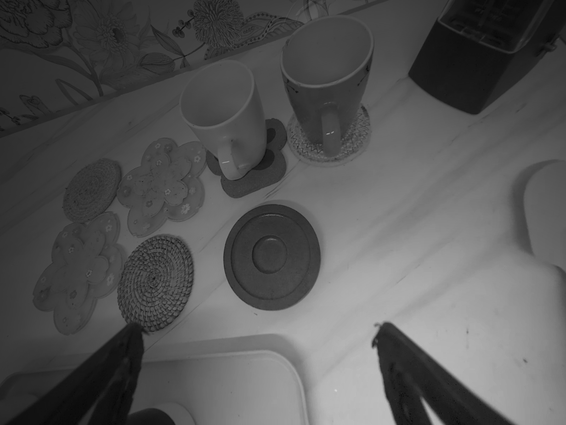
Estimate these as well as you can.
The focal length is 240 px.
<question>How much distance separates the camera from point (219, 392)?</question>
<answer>About 23.7 cm</answer>
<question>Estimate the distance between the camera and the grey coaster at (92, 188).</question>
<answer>About 35.4 cm</answer>
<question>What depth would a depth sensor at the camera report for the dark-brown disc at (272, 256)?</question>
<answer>About 26.9 cm</answer>
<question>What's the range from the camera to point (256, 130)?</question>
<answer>About 24.5 cm</answer>
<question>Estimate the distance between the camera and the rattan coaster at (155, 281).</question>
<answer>About 28.5 cm</answer>
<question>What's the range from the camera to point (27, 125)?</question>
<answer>About 49.1 cm</answer>
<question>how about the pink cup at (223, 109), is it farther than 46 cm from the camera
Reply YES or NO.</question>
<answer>NO</answer>
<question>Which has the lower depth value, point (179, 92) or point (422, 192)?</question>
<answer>Point (422, 192)</answer>
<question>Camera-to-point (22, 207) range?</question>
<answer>About 37.8 cm</answer>
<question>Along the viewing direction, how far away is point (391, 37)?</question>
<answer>About 34.7 cm</answer>
